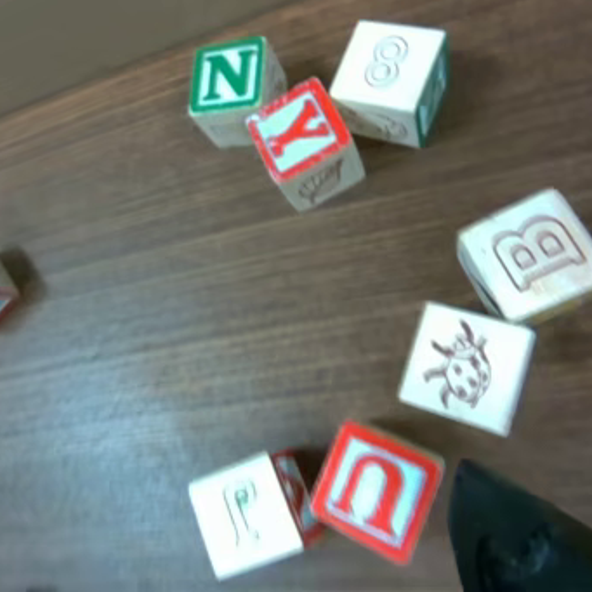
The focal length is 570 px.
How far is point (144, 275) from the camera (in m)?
0.24
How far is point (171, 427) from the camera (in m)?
0.22
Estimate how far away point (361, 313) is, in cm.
20.4
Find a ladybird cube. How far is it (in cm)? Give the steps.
Location: (467, 367)
Edges: (452, 418), (481, 315)
Span in pixels = √((481 − 452)² + (418 − 315)²) = 107 px
Physical span ≈ 3.1 cm
Depth = focal length × physical span ÷ span in pixels = 570 × 3.1 ÷ 107 = 16.5 cm
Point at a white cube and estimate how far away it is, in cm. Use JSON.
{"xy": [247, 514], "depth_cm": 17.3}
